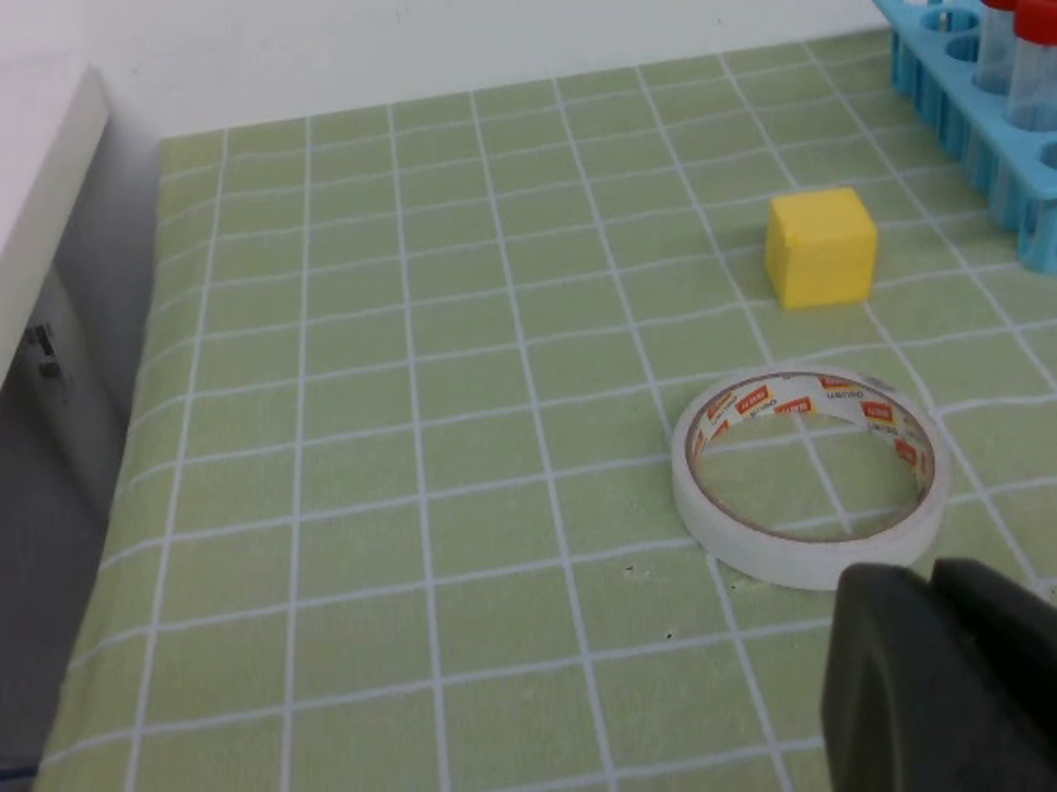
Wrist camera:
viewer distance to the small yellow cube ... 48.7cm.
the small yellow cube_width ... 4.7cm.
